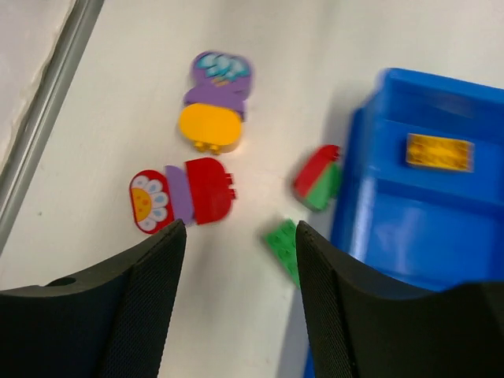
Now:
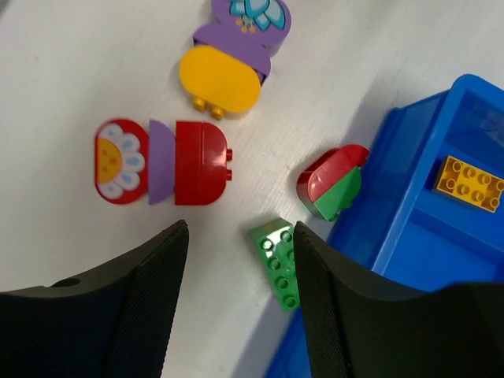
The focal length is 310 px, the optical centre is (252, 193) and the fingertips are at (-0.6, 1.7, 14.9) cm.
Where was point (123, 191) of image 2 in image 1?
[156, 223]
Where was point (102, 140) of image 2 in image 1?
[135, 189]
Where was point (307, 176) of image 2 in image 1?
[296, 180]
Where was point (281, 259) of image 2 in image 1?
[288, 247]
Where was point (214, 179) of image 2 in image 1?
[222, 198]
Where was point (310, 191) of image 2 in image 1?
[301, 191]
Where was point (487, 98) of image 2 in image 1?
[413, 81]
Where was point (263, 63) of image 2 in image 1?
[238, 104]
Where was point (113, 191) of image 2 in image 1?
[149, 225]
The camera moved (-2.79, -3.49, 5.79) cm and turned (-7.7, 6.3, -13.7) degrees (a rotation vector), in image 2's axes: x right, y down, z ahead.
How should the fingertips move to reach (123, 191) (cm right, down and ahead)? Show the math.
Match in image 1: (156, 223)
Lens distortion: small
Corrected for the turn = (156, 223) rotated by (7.7, -6.3, 13.7) degrees = (118, 153)
Disparity in y = 153 - 191 = -38 px
Pixels from centre = 153 - 193 = -40 px
Depth = (focal length × move down - pixels from centre × move ahead) / disparity = (310 × (-3.49) - (-40) × 5.79) / (-38) = (-1081.9 - (-231.6)) / (-38) = -850.3 / (-38) = 22.4 cm
Right of the camera = (x - centre x) × depth / focal length = (123 - 252) × 22.4 / 310 = -9.3 cm
Down from the camera = (y - centre y) × depth / focal length = (191 - 193) × 22.4 / 310 = -0.1 cm
From the fingertips = (right, down, depth) - fingertips = (-9.3, -0.1, 22.4) - (-0.6, 1.7, 14.9) = (-8.7, -1.8, 7.5) cm
Between the fingers? no
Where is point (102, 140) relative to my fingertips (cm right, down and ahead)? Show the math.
Match in image 1: (135, 189)
Lens distortion: small
Corrected for the turn = (135, 189) rotated by (7.7, -6.3, 13.7) degrees = (102, 112)
Disparity in y = 112 - 140 = -28 px
Pixels from centre = 112 - 193 = -81 px
Depth = (focal length × move down - pixels from centre × move ahead) / disparity = (310 × (-3.49) - (-81) × 5.79) / (-28) = (-1081.9 - (-468.99)) / (-28) = -612.91 / (-28) = 21.9 cm
Right of the camera = (x - centre x) × depth / focal length = (102 - 252) × 21.9 / 310 = -10.6 cm
Down from the camera = (y - centre y) × depth / focal length = (140 - 193) × 21.9 / 310 = -3.7 cm
From the fingertips = (right, down, depth) - fingertips = (-10.6, -3.7, 21.9) - (-0.6, 1.7, 14.9) = (-10.0, -5.4, 7.0) cm
Between the fingers? no
